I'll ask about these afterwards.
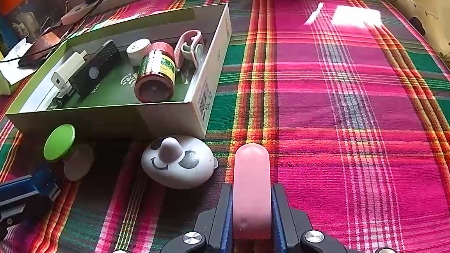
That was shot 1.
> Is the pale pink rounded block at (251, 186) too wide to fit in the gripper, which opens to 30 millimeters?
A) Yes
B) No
B
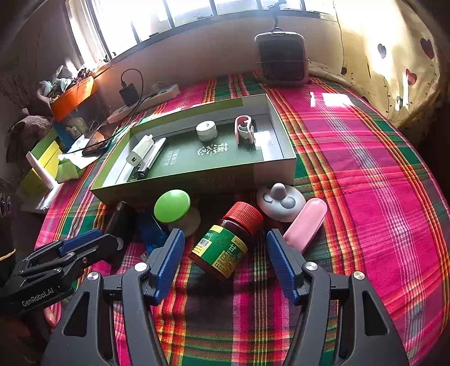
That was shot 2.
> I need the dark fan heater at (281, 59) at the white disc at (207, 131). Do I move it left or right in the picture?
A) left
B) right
A
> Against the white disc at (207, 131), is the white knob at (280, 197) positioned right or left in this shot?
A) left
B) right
B
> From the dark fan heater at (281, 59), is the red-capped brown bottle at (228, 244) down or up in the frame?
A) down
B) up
A
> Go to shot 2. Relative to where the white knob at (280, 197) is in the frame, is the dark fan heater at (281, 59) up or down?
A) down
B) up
B
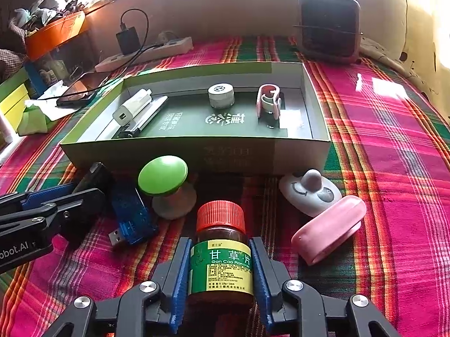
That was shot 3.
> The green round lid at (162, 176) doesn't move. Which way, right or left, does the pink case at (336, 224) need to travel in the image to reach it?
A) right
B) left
B
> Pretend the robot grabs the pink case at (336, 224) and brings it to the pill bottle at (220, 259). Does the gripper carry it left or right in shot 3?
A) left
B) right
A
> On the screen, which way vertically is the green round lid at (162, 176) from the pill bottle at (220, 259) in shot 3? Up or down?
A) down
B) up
B
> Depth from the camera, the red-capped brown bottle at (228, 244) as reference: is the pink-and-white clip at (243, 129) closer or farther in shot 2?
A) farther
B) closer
A
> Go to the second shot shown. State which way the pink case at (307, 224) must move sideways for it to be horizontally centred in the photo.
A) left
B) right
A
